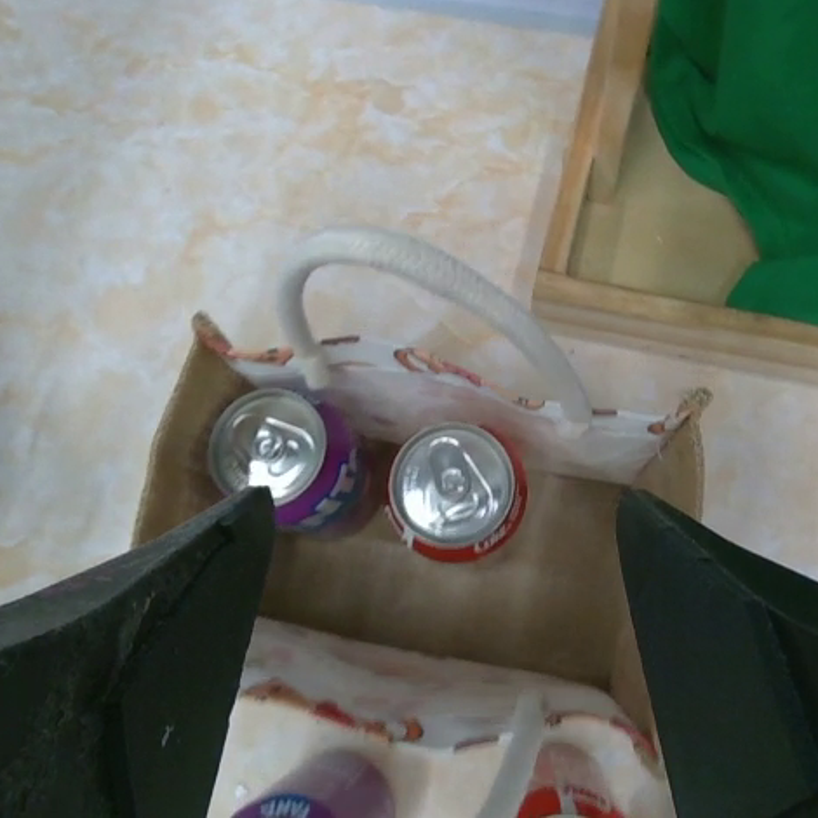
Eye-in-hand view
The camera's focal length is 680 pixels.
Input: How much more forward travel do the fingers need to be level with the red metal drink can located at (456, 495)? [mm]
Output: Approx. 78 mm.
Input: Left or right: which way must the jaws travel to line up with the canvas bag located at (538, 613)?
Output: Going by the photo, right.
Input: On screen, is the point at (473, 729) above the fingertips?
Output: Nope.
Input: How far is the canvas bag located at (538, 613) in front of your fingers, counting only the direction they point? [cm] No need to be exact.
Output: Approx. 8 cm.
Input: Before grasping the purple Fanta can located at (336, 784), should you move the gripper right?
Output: Nope
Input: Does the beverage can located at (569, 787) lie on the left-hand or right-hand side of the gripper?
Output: My answer: right.
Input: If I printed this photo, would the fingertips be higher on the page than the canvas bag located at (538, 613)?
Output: Yep.
